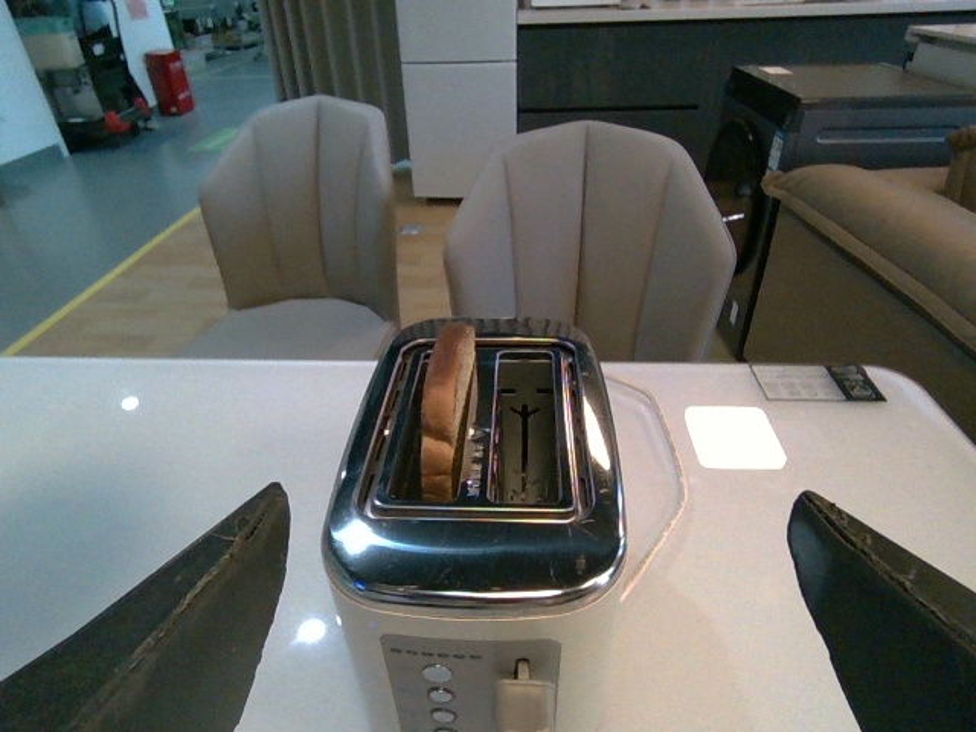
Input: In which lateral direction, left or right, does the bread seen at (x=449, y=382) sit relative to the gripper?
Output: Left.
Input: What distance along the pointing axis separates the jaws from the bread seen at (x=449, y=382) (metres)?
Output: 0.22 m.
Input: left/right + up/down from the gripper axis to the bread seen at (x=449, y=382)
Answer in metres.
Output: Left by 0.03 m; down by 0.11 m.
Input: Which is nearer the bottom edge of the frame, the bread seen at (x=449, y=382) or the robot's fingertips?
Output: The robot's fingertips.
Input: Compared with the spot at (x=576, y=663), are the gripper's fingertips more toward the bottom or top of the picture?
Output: Top.
